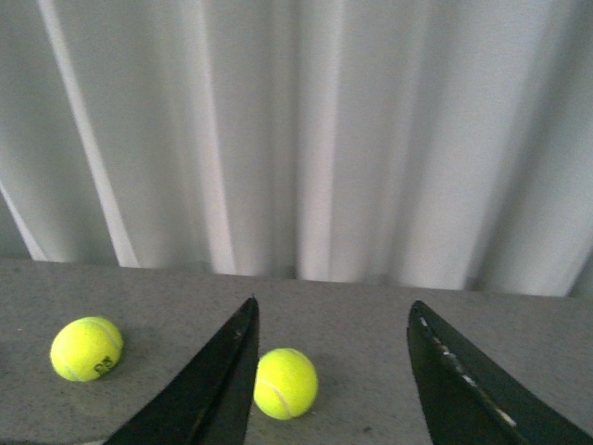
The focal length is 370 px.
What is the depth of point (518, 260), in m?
0.547
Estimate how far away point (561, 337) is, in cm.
48.1
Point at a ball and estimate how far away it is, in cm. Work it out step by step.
Location: (287, 384)
Edges: (281, 419), (291, 349)
Apparent span = √((291 − 281)² + (419 − 349)²) = 71 px
Real span ≈ 6.7 cm
Depth = focal length × real span ÷ apparent span = 370 × 6.7 ÷ 71 = 34.9 cm
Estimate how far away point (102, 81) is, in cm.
43.2
